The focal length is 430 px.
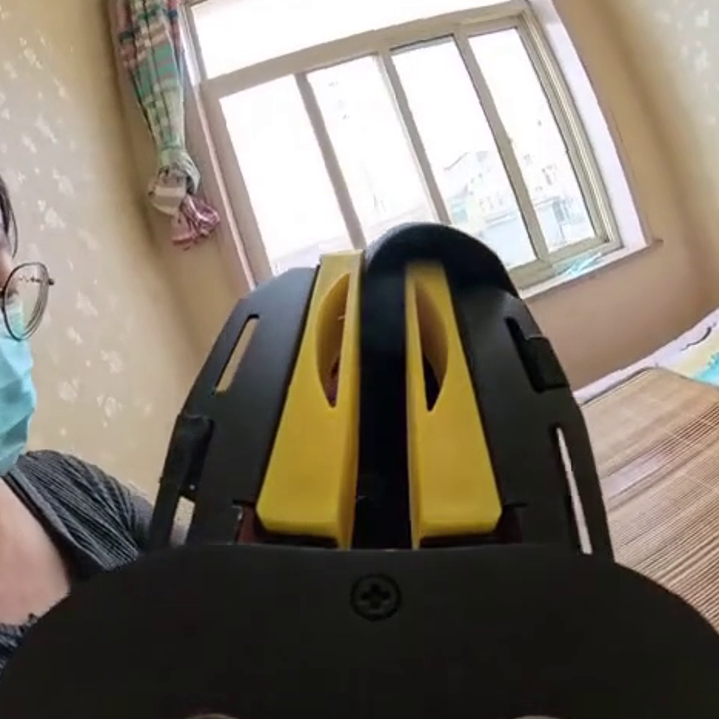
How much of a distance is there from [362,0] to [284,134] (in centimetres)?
79.2

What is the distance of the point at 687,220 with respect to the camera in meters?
1.566

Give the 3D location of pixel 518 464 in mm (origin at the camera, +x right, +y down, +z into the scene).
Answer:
(26, 18, 70)

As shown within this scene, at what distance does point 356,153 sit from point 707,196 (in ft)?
5.180

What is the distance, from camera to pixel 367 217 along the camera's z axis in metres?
1.746

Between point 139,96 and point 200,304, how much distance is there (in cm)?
86.9

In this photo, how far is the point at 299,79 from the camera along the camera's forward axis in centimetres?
163.8

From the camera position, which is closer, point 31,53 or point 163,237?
point 31,53

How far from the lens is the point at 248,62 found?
64.06 inches

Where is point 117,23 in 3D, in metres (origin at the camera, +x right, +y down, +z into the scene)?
(-1.046, -1.321, 1.263)

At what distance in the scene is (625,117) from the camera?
148.6 centimetres

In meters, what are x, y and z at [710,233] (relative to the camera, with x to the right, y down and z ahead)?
(1.545, -0.472, 1.457)

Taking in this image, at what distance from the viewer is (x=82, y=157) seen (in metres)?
1.098

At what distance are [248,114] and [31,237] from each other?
3.942 feet

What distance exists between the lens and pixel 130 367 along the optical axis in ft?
3.908

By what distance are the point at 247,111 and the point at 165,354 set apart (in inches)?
44.12

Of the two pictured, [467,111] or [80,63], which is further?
[467,111]

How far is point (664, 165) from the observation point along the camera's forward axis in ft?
5.003

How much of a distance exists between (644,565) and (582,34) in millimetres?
2022

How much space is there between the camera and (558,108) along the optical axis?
166.8cm
